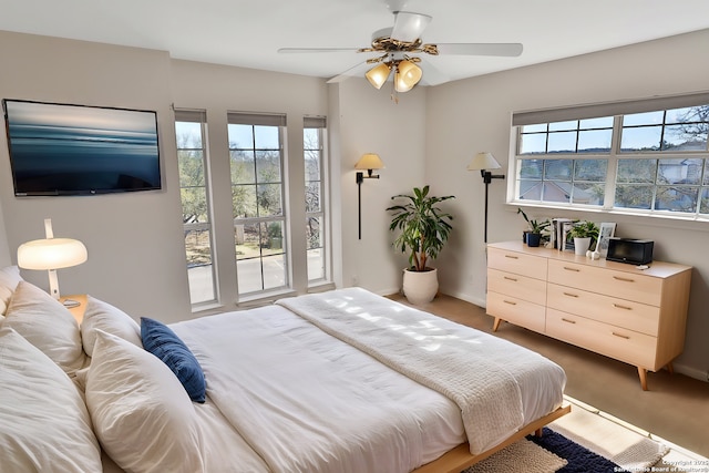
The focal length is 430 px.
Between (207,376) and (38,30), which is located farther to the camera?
(38,30)

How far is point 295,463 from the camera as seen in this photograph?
144 cm

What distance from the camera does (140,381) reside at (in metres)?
1.42

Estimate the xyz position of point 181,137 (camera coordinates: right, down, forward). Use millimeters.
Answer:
(-1535, -873, 3799)

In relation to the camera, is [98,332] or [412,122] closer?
[98,332]

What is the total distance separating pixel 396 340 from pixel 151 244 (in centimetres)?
221

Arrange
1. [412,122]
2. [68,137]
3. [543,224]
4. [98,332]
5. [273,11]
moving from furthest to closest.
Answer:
1. [412,122]
2. [543,224]
3. [68,137]
4. [273,11]
5. [98,332]

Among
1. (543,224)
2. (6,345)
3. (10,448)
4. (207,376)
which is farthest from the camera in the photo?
(543,224)

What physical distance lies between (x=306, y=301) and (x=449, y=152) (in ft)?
8.73

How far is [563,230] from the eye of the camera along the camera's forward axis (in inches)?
144

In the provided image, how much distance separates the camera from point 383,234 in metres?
4.90

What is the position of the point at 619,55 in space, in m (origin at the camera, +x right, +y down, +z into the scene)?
(2.05, -1.40, 3.32)

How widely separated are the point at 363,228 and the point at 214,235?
1599 mm

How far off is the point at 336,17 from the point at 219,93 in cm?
165

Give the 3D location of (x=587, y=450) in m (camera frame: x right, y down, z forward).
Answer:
(1.26, 1.15, 2.31)

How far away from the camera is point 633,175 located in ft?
11.2

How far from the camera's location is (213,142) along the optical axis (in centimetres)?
388

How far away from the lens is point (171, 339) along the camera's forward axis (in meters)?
2.01

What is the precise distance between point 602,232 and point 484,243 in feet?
4.38

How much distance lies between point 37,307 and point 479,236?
387cm

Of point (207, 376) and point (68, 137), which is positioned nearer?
point (207, 376)

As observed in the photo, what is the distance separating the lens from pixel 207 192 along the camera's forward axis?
3982 millimetres

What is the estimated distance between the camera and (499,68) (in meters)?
4.04
